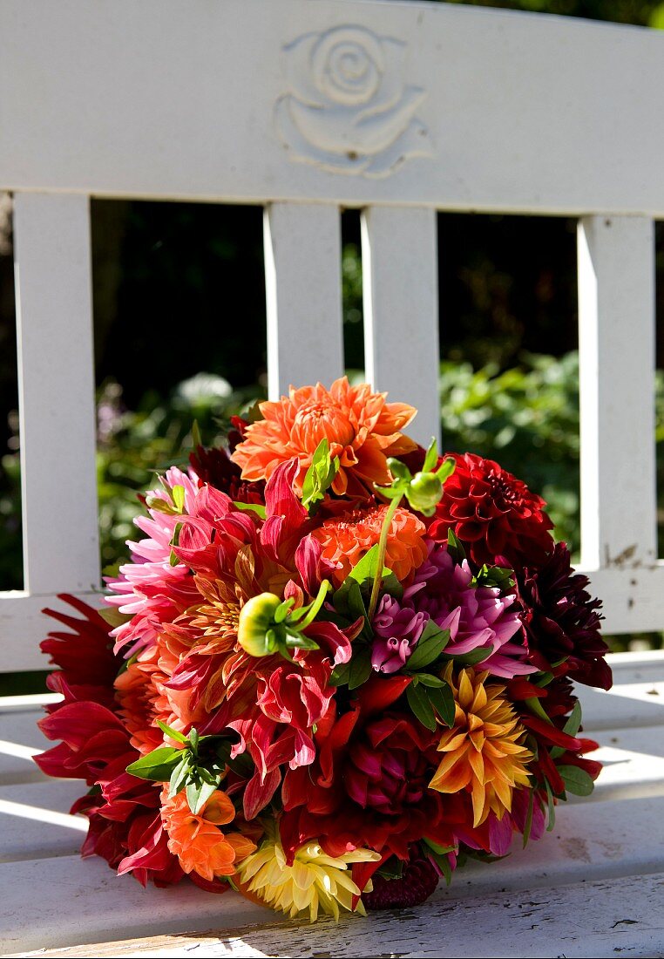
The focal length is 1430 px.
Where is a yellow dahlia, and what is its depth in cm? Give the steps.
Pixel: (481, 747)
Endpoints: (471, 669), (484, 818)
Apparent size = √((484 − 471)² + (818 − 669)²) = 150 px
Physical size ≈ 7.9 cm
Distance from the camera = focal length × physical size / apparent size = 1430 × 7.9 / 150 = 75.3 cm
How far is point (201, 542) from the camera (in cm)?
76.6
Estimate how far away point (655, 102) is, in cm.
120.1
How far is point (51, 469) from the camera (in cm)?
107.5
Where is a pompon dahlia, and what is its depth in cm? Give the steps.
Pixel: (335, 424)
Endpoints: (238, 445), (412, 418)
Apparent size = √((412 − 238)² + (445 − 418)²) = 176 px
Physical size ≈ 10.3 cm
Distance from the camera = focal length × physical size / apparent size = 1430 × 10.3 / 176 = 83.7 cm
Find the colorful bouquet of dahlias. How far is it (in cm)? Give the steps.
Pixel: (328, 667)
Endpoints: (50, 772), (568, 556)
Apparent size = √((568 − 50)² + (772 − 556)²) = 561 px
Physical size ≈ 30.1 cm
Distance from the camera = focal length × physical size / apparent size = 1430 × 30.1 / 561 = 76.7 cm
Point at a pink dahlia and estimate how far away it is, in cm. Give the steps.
Pixel: (452, 615)
Endpoints: (379, 607), (519, 626)
Apparent size = √((519 − 379)² + (626 − 607)²) = 141 px
Physical size ≈ 7.5 cm
Distance from the camera = focal length × physical size / apparent size = 1430 × 7.5 / 141 = 76.1 cm
